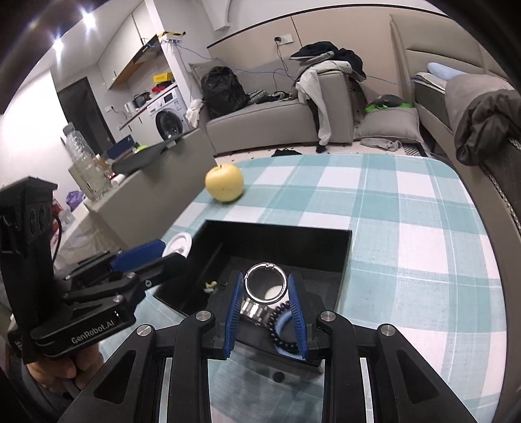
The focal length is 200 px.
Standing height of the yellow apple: 6.9 cm
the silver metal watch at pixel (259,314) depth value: 18.9 cm
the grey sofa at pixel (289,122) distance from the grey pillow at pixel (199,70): 113.6 cm
